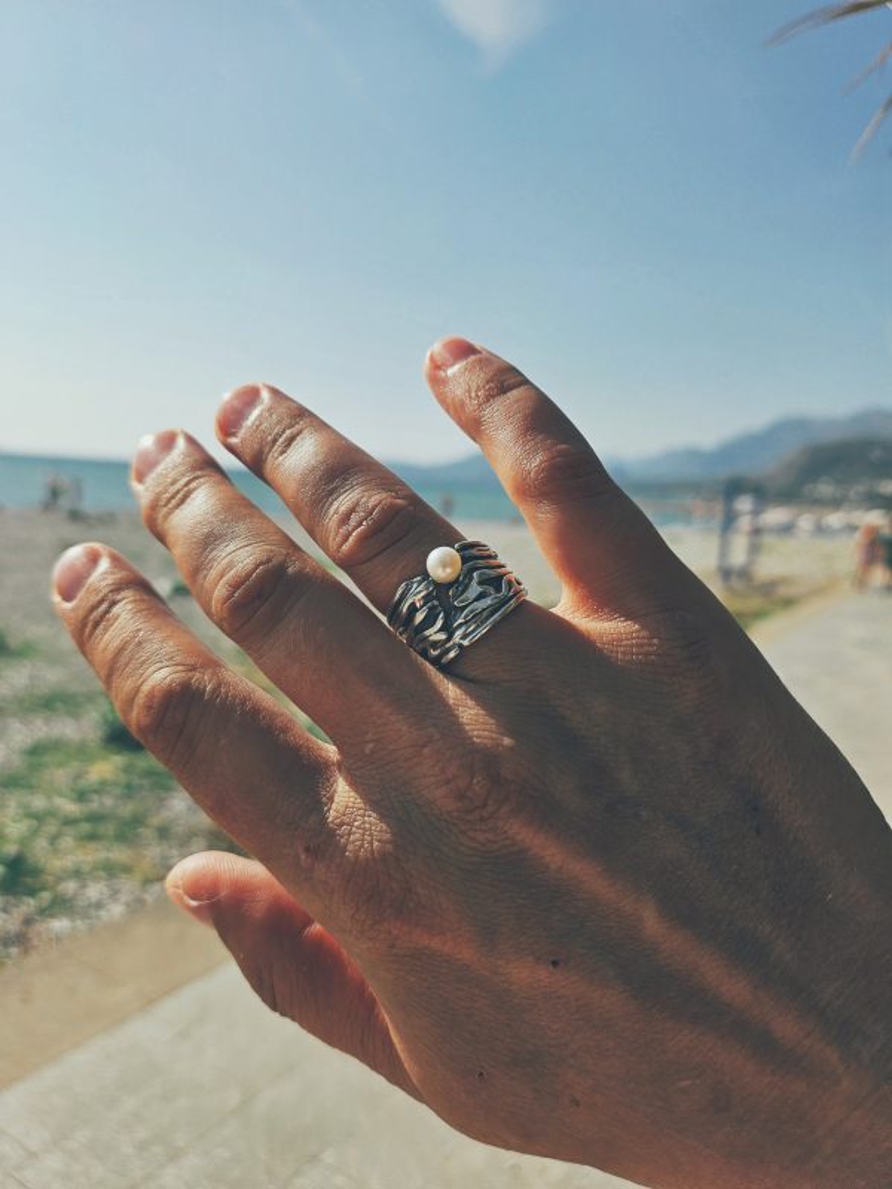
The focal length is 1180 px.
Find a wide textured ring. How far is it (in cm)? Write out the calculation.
Position in the image: (454, 601)
Endpoints: (402, 639), (504, 564)
Apparent size = sqrt((504 - 402)^2 + (639 - 564)^2) = 127 px
Real size ≈ 2.0 cm
Distance = focal length * real size / apparent size = 1180 * 2.0 / 127 = 18.6 cm
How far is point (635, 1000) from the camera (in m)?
0.177
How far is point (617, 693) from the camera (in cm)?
18.5
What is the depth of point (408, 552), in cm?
19.1
